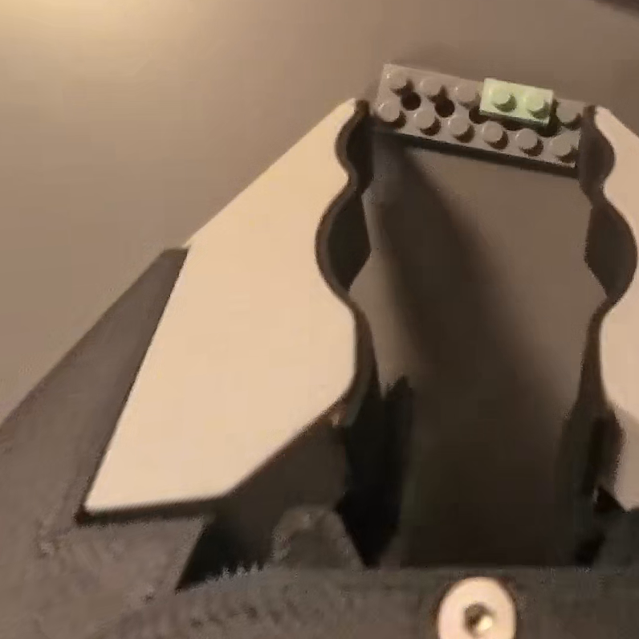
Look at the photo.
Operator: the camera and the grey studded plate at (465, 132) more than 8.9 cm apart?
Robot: Yes
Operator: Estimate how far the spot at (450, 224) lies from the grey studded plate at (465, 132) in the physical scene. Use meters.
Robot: 0.021 m
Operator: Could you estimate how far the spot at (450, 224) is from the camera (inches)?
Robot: 5.7 in
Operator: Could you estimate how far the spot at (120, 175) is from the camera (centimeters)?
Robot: 16.1 cm
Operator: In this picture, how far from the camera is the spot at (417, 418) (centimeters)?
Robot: 14.6 cm
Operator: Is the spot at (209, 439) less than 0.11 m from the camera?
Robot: Yes
